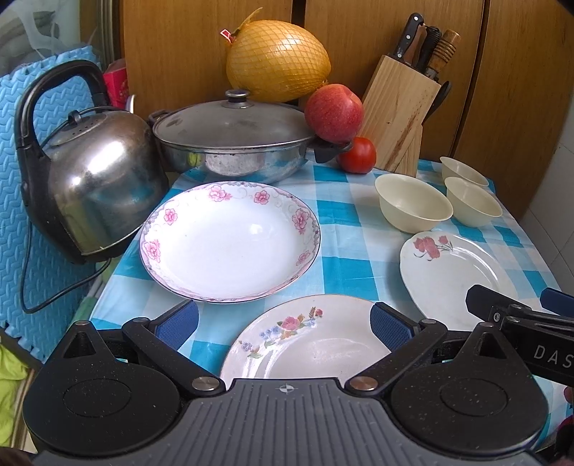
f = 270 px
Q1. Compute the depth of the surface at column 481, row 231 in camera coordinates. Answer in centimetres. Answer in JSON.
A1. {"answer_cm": 35.9}

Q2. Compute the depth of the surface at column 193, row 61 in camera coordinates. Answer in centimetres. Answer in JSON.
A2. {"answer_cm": 42.7}

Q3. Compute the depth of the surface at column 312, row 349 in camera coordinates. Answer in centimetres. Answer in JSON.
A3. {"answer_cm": 19.9}

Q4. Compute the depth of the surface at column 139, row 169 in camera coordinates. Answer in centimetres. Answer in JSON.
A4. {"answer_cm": 32.6}

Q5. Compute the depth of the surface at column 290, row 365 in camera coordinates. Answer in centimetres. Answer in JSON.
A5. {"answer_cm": 18.7}

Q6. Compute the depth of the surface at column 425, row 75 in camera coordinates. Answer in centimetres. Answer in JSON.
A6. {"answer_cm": 33.9}

